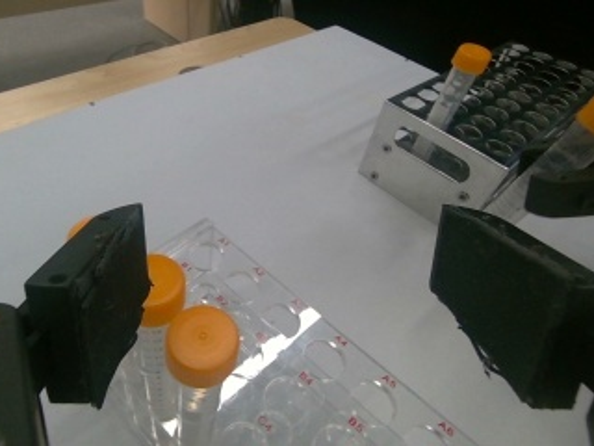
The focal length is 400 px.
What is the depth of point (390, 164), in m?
0.34
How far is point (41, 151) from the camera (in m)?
0.34
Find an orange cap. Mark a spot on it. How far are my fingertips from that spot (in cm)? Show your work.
Where the fingertips would meet: at (284, 230), depth ≈ 11.2 cm
Orange cap: at (203, 341), depth ≈ 11.1 cm
Ahead = object depth - fingertip depth = 11.1 - 11.2 = -0.1 cm
Right of the fingertips ≈ -2.2 cm
Down from the fingertips ≈ 3.0 cm
Total distance = √(ahead² + right² + down²) = √((-0.1)² + (-2.2)² + 3.0²) = 3.7 cm
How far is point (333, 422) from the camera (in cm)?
15.0
